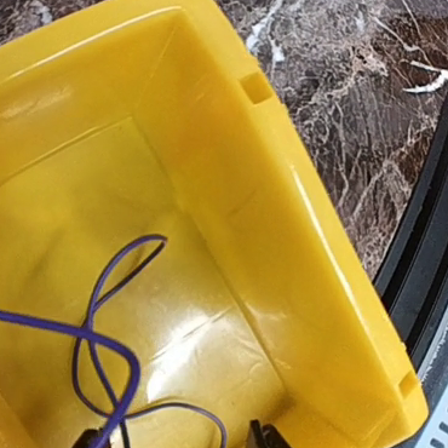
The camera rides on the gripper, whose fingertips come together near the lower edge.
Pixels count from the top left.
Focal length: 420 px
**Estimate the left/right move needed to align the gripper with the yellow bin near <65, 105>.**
3.2 centimeters left

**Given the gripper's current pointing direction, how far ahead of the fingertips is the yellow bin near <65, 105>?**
5.1 centimeters

